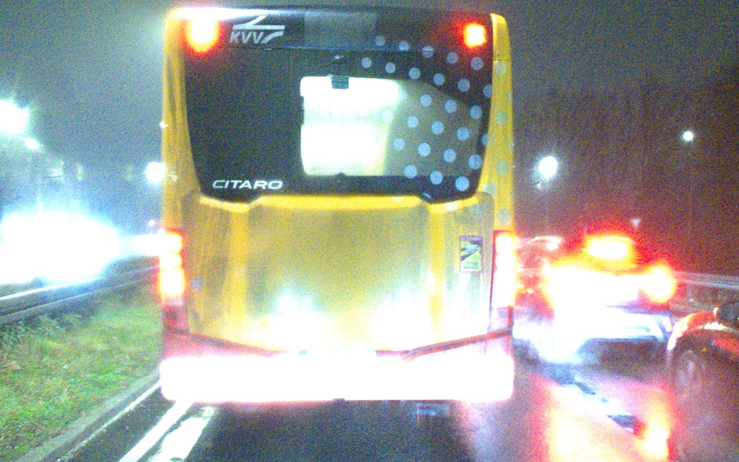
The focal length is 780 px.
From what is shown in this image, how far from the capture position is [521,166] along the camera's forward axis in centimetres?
545

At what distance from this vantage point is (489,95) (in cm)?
547

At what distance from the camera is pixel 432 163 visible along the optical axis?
212 inches

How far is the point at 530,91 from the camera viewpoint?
5.42m

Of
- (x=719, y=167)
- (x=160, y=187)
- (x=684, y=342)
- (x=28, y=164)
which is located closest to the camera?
(x=160, y=187)

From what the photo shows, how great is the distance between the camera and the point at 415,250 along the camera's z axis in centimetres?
539

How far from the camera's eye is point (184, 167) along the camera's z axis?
17.5ft

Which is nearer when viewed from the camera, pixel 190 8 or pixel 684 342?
pixel 190 8

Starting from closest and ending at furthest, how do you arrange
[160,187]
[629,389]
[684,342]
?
[160,187], [684,342], [629,389]

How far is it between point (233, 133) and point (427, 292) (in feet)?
5.49

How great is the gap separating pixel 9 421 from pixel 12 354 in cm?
264

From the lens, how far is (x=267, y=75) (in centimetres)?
531

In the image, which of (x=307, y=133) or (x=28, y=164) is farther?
(x=28, y=164)

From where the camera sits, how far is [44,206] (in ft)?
196

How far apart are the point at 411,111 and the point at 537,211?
1082 mm

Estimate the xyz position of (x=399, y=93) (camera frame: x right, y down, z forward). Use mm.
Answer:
(204, -891, 5348)

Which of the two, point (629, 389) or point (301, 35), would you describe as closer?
point (301, 35)

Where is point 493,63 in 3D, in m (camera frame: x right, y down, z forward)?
(0.86, -1.11, 5.47)

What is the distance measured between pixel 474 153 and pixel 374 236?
89cm

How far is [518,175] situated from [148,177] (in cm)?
251

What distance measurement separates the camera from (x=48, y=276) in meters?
12.1

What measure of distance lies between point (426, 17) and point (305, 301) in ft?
6.70

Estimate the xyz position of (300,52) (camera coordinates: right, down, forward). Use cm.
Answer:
(-47, -116, 533)
